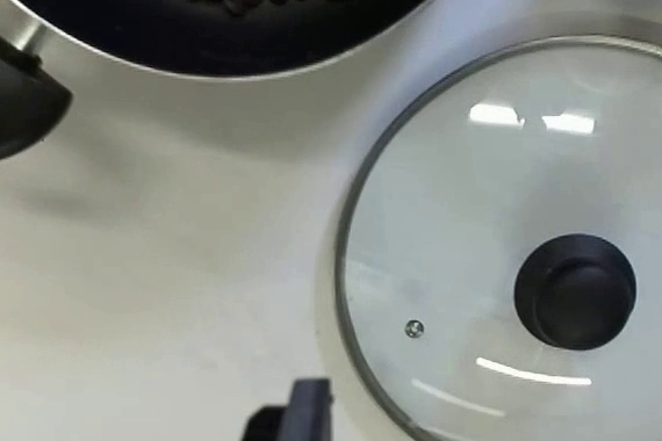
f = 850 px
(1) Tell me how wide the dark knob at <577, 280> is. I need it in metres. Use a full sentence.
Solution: The dark knob at <577, 280> is roughly 0.059 metres across.
